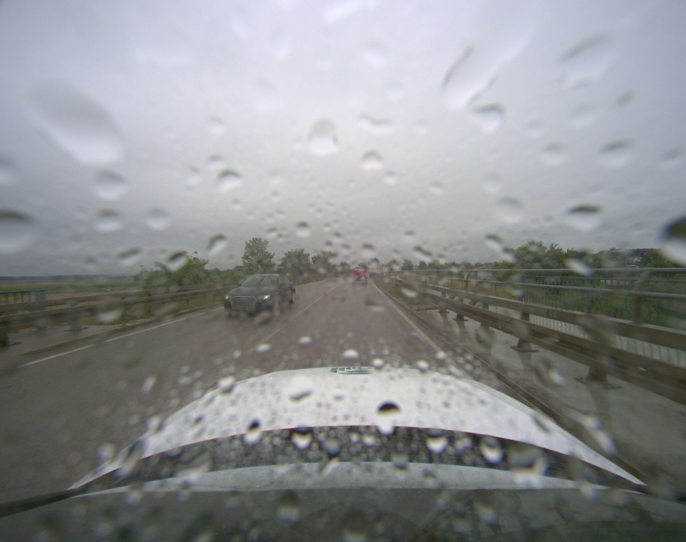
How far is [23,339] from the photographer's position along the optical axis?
554cm

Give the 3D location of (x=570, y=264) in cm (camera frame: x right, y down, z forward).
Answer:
(2861, -68, 3303)

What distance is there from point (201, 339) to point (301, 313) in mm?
3937

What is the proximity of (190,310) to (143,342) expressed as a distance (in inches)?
170

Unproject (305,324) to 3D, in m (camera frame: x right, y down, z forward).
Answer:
(-1.23, 1.57, 7.46)

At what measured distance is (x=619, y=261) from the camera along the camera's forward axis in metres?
79.6

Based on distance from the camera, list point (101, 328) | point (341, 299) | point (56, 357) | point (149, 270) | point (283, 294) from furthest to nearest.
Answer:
1. point (149, 270)
2. point (341, 299)
3. point (283, 294)
4. point (101, 328)
5. point (56, 357)

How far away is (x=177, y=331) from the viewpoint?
21.9ft

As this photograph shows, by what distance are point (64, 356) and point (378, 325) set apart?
6.63 metres

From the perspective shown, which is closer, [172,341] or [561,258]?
[172,341]

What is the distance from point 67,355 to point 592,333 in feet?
27.6

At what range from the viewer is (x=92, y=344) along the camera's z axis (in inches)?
220

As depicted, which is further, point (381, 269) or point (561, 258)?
point (381, 269)

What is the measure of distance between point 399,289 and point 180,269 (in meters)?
13.9

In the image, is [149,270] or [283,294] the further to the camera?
[149,270]

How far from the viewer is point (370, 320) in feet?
26.2

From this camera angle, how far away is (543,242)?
146 feet

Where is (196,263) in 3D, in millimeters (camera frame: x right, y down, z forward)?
(-10656, -396, 18064)

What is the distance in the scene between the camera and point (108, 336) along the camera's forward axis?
6215 mm

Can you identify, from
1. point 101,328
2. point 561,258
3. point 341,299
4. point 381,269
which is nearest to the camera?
point 101,328

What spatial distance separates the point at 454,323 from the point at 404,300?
213 inches

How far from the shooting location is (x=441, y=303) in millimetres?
7826

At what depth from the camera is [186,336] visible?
6140mm
